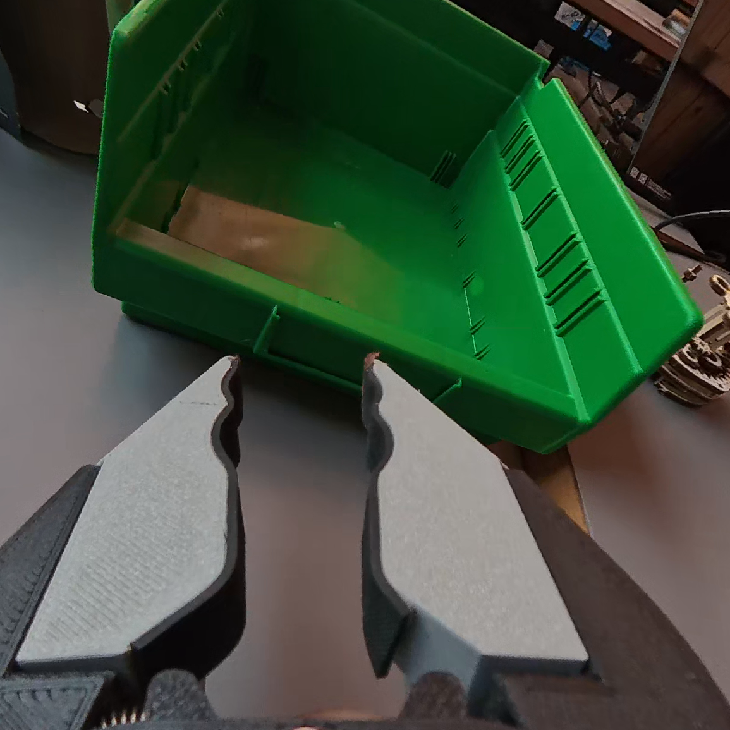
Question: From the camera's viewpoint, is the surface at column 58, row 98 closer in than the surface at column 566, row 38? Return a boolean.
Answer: true

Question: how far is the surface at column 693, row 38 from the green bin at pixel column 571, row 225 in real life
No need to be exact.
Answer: 17 inches

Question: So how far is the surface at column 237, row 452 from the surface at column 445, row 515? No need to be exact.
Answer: 2 inches

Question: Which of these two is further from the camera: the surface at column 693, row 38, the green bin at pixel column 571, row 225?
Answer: the surface at column 693, row 38

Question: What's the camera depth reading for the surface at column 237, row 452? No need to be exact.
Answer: 5 inches

